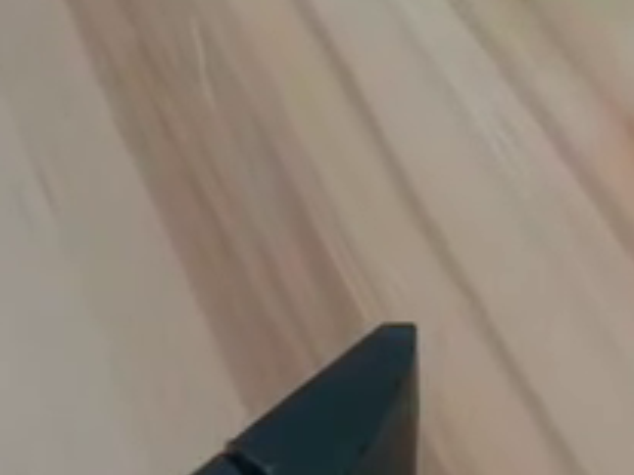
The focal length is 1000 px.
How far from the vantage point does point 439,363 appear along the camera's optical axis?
195 mm

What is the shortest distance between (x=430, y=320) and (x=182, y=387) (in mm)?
49

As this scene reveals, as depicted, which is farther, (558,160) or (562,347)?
(558,160)

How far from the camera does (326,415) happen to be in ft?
0.270

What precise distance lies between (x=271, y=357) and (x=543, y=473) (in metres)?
0.056

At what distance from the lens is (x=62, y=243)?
20.0 centimetres

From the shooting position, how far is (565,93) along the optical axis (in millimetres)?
234

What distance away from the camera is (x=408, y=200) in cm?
21.4

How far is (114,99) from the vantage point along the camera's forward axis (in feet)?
0.718

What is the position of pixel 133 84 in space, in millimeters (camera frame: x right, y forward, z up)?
(-39, 222, 33)

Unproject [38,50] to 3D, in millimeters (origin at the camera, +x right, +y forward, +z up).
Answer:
(-59, 223, 40)

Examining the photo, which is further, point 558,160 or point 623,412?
point 558,160

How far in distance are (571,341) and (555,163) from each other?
45mm

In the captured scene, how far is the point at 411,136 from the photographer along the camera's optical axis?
223mm

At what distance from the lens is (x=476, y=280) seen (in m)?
0.205

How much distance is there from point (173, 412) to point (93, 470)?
0.053 ft

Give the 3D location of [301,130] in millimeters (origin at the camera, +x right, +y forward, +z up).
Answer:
(-3, 220, 24)

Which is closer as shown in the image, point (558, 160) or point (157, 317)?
point (157, 317)

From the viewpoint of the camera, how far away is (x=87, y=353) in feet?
0.621

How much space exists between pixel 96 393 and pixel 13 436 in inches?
0.58

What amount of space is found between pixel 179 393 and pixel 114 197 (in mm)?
44
